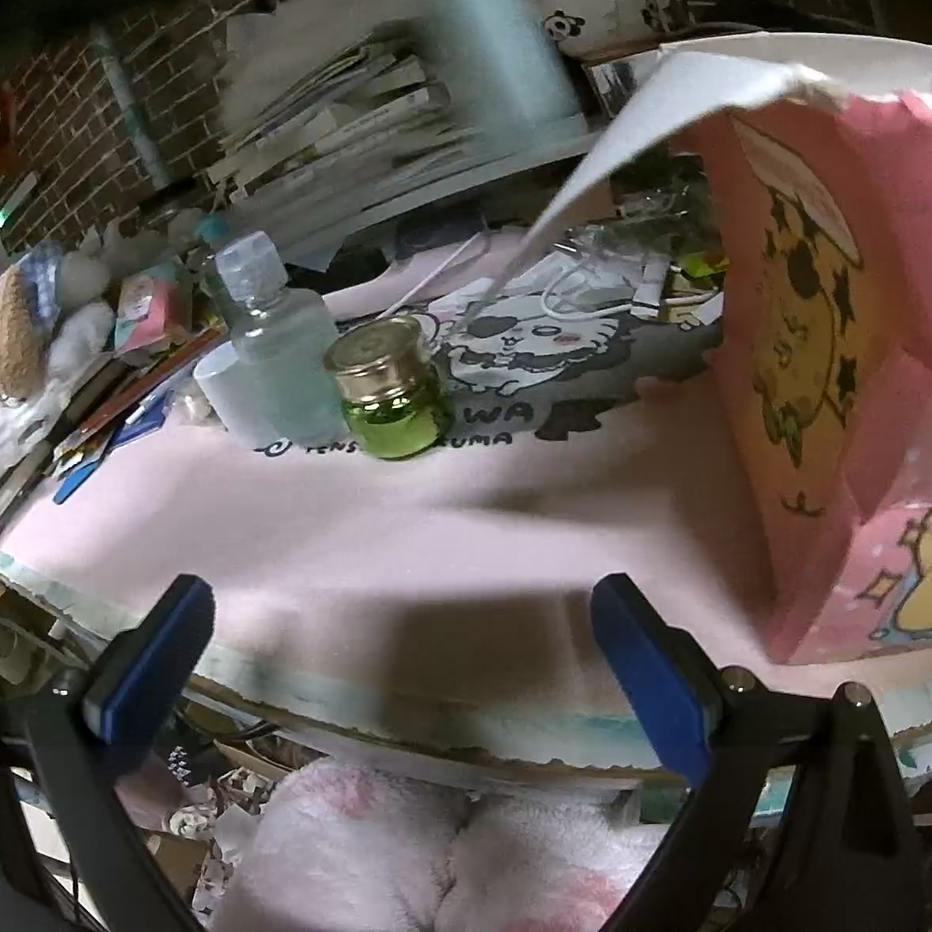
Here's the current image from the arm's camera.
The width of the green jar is 4.2 cm.
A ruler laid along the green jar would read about 6.1 cm.
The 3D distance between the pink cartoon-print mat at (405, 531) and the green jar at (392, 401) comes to 5.2 cm.
